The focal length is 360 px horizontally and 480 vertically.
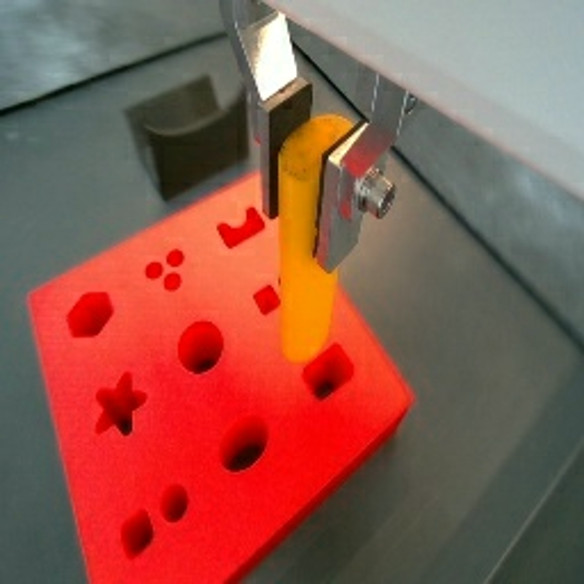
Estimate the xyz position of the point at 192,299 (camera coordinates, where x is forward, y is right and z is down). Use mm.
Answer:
(301, -78, 4)

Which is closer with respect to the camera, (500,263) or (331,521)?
(331,521)

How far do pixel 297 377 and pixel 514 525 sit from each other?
0.193 m

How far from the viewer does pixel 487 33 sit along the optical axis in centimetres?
5.8

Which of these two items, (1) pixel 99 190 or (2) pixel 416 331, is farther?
(1) pixel 99 190

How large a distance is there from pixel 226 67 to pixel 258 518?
0.508 m

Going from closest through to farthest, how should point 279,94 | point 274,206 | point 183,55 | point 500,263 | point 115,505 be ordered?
point 279,94 < point 274,206 < point 115,505 < point 500,263 < point 183,55

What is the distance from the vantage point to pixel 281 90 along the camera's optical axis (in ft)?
0.429

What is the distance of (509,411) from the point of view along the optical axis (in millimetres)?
321

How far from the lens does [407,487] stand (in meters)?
0.288

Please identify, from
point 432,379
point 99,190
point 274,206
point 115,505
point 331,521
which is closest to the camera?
point 274,206

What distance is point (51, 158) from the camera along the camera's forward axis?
0.448 metres

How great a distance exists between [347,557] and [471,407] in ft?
0.498

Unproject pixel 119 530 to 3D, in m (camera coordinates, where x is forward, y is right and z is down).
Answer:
(0.222, -0.104, 0.111)

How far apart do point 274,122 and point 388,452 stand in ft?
0.797

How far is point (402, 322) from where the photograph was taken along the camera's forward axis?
0.360m

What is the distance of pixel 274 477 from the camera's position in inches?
9.46

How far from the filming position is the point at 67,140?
466 mm

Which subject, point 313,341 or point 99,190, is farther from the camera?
point 99,190

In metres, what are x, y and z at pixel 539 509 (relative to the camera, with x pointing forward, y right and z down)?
(0.283, 0.204, 0.130)

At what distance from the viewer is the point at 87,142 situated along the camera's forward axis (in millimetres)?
465

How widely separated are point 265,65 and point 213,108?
40.1cm

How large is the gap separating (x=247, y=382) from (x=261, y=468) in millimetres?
50
